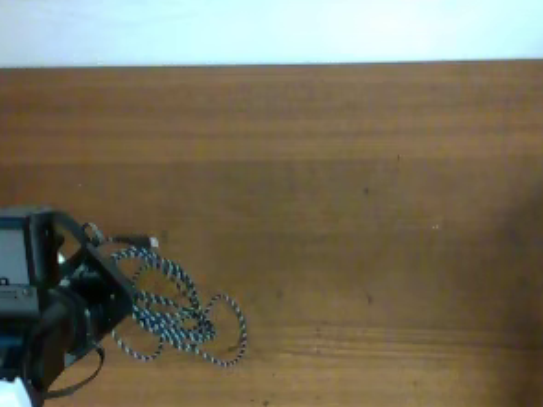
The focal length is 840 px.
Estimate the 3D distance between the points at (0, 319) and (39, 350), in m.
0.062
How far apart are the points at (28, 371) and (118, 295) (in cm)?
17.2
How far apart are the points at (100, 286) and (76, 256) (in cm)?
3.3
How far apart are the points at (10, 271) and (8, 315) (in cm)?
3.4
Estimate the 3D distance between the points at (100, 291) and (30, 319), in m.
0.119
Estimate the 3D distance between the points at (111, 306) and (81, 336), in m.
0.044
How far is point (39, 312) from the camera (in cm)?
62.1
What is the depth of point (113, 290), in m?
0.733
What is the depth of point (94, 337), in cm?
74.9
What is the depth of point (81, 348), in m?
0.755
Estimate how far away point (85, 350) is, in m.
0.758
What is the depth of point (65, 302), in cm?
68.6
